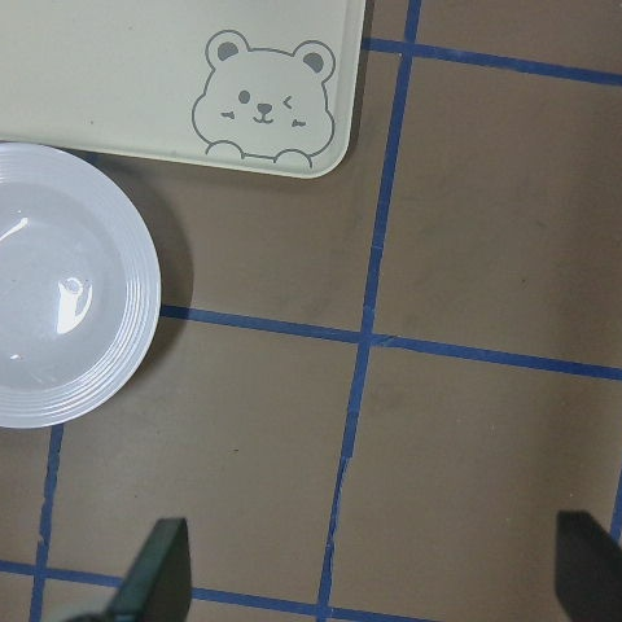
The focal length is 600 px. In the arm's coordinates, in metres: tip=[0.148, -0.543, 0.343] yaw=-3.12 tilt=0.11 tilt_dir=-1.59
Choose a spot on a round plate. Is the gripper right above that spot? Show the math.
Round plate: pixel (34, 272)
Where the gripper would land: (338, 379)
Gap right in the image ≈ -0.248 m
Gap up in the image ≈ 0.094 m
Image right, in the arm's axes = (cos(yaw), sin(yaw)) = (cos(-3.12), sin(-3.12)) = (-1.000, -0.022)
Image up, in the arm's axes = (-sin(yaw), cos(yaw)) = (0.022, -1.000)
Move = gap right × image right + gap up × image up = -0.248 × (-1.000, -0.022) + 0.094 × (0.022, -1.000) = (0.250, -0.089) m
New position = tip + move = (0.148, -0.543) + (0.250, -0.089) = (0.398, -0.632) m
Length of the move = √(0.250² + (-0.089)²) = 0.265 m
Lined up (within 0.02 m)? 0.265 ≥ 0.02, so no
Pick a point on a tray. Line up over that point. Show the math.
Tray: pixel (241, 84)
Where the gripper would land: (338, 379)
Gap right in the image ≈ -0.074 m
Gap up in the image ≈ 0.242 m
Image right, in the arm's axes = (cos(yaw), sin(yaw)) = (cos(-3.12), sin(-3.12)) = (-1.000, -0.022)
Image up, in the arm's axes = (-sin(yaw), cos(yaw)) = (0.022, -1.000)
Move = gap right × image right + gap up × image up = -0.074 × (-1.000, -0.022) + 0.242 × (0.022, -1.000) = (0.079, -0.240) m
New position = tip + move = (0.148, -0.543) + (0.079, -0.240) = (0.227, -0.783) m
Length of the move = √(0.079² + (-0.240)²) = 0.253 m
Already lined up (within 0.02 m)? 0.253 ≥ 0.02, so no
